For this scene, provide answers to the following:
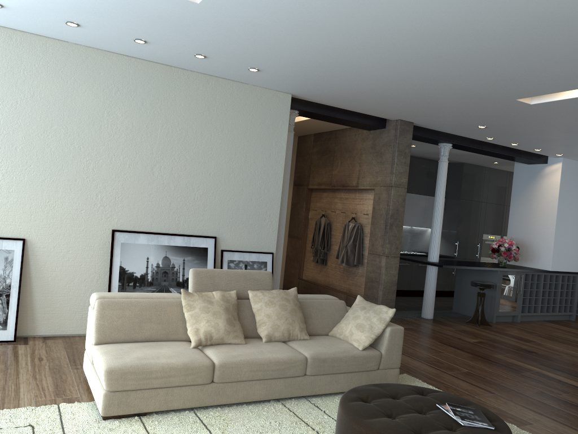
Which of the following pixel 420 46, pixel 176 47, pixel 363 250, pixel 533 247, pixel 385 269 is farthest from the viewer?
pixel 533 247

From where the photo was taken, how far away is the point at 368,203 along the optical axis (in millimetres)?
7814

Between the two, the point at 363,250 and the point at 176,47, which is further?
the point at 363,250

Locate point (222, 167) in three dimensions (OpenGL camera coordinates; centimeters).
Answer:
(-79, 58, -592)

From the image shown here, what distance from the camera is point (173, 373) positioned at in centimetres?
349

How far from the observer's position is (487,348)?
657cm

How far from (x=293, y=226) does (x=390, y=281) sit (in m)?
2.81

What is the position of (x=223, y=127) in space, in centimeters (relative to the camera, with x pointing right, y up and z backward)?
(-77, 105, -590)

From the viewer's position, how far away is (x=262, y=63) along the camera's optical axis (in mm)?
5125

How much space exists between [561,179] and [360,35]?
6.70 metres

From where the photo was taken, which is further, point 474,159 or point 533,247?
point 474,159

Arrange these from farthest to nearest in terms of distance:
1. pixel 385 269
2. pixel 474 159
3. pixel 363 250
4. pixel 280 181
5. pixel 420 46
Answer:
pixel 474 159, pixel 363 250, pixel 385 269, pixel 280 181, pixel 420 46

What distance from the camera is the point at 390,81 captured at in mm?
5307

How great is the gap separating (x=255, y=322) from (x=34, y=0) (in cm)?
322

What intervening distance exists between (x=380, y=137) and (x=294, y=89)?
2.00 m

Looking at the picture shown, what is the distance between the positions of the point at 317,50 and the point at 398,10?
45.4 inches

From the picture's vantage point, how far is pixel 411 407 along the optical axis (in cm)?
319

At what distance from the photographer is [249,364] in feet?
12.4

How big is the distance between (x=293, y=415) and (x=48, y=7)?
150 inches

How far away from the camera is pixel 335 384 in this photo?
418 centimetres

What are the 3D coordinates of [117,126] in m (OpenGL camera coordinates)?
(-1.82, 0.96, -5.33)

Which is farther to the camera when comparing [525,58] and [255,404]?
[525,58]

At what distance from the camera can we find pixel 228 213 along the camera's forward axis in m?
6.00
